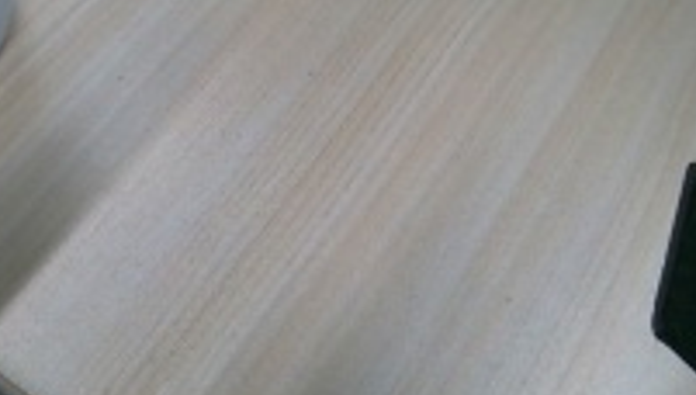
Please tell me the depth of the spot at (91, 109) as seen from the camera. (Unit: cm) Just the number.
17.4
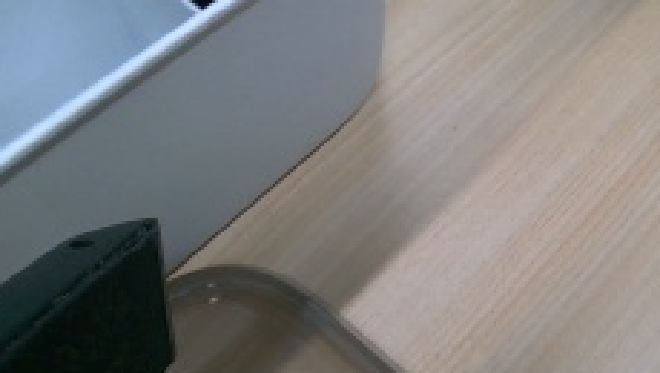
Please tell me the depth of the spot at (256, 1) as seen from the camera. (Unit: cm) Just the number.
13.3
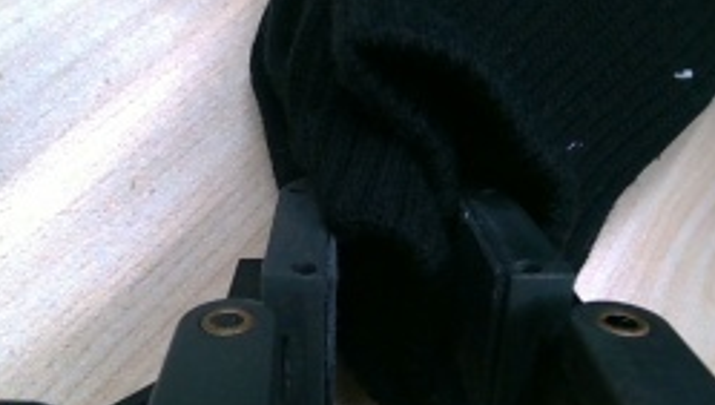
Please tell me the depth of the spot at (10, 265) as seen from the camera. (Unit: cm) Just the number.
9.9
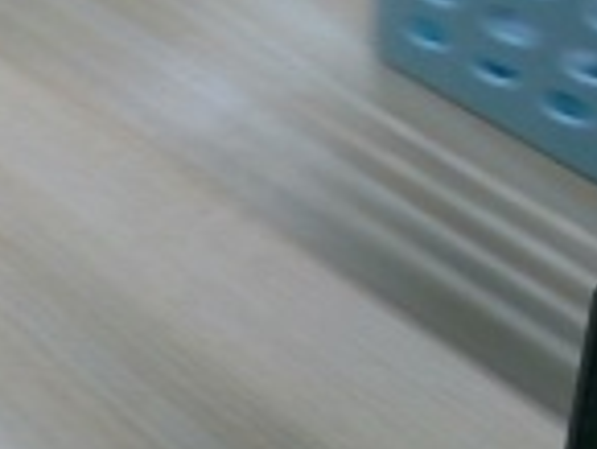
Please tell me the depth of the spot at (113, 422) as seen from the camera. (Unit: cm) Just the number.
18.2
